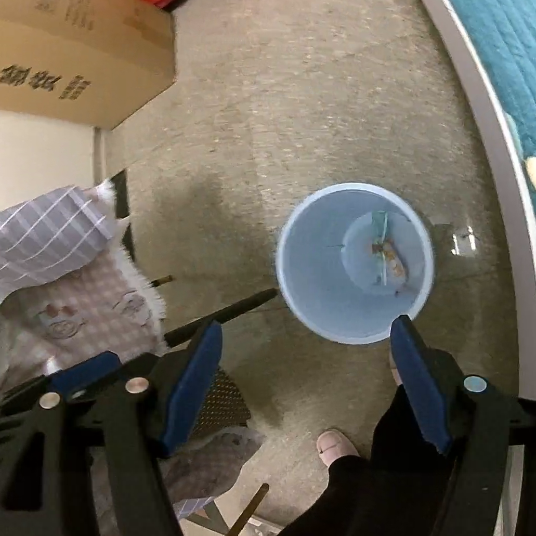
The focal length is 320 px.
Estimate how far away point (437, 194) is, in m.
0.661
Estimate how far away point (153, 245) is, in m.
1.037
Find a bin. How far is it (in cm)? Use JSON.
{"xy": [310, 262], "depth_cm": 60.2}
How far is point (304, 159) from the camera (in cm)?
78.9
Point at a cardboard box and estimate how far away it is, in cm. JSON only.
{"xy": [60, 60], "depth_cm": 62.7}
